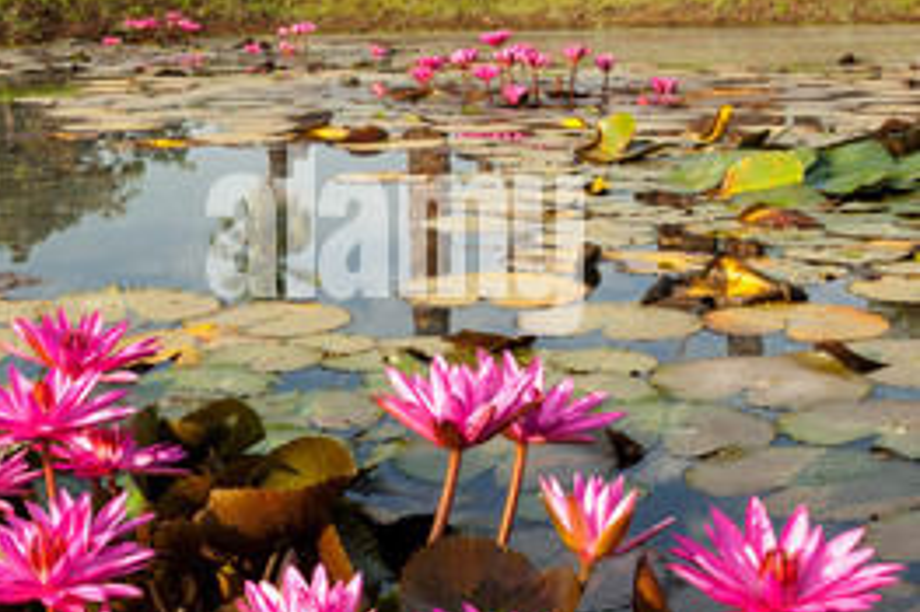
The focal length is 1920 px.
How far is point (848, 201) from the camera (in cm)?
185.6
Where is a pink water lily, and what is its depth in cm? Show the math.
Pixel: (781, 571)
Edge pixels: (669, 564), (890, 582)
Size in pixels = √((890 − 669)² + (582 − 564)²) = 222 px
Actual size ≈ 14.7 cm
Depth = focal length × actual size ÷ size in pixels = 1920 × 14.7 ÷ 222 = 127.1 cm
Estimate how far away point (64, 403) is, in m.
1.323
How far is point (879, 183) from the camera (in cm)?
185.5
